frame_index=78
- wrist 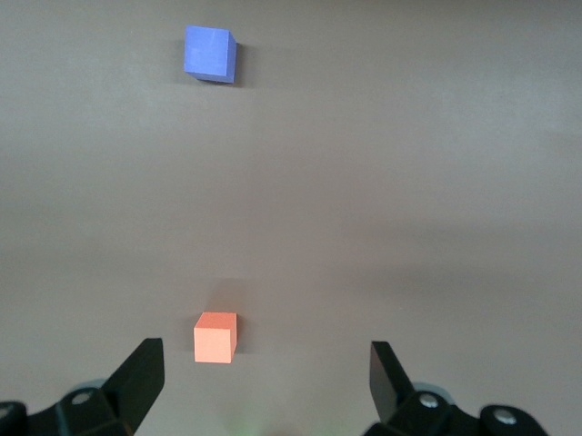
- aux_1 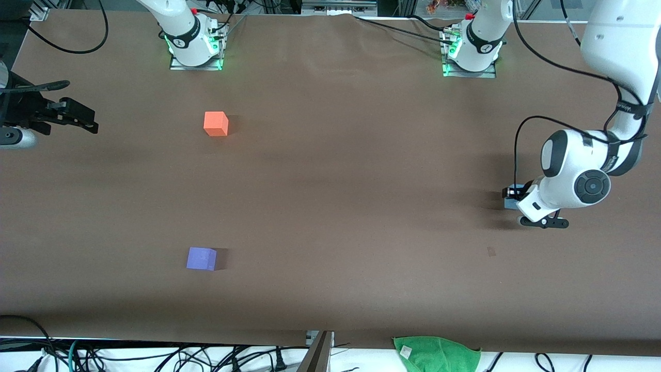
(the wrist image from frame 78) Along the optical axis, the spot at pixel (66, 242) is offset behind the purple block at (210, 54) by 12.0 cm.
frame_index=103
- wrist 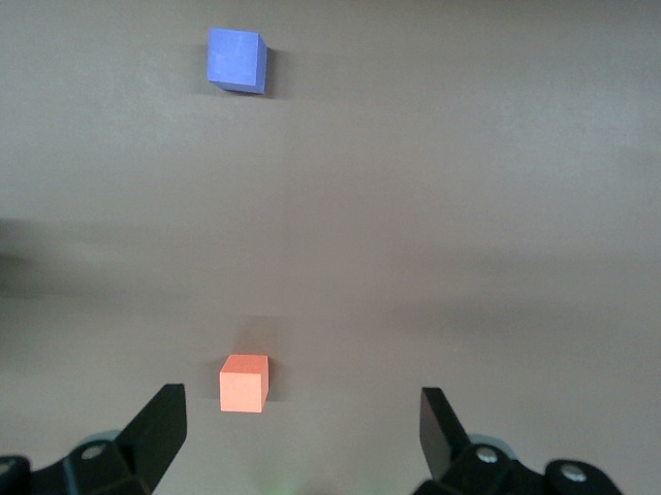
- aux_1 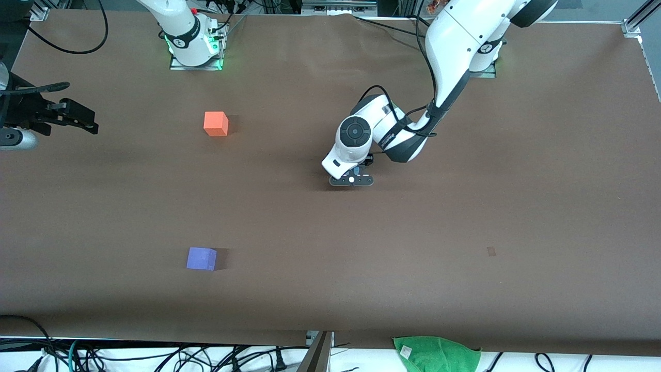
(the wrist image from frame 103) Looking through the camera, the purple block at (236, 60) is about 48.1 cm away.
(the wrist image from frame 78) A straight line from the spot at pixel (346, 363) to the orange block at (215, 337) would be 24.9 cm long.
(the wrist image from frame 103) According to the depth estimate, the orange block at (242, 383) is 57.7 cm from the camera.
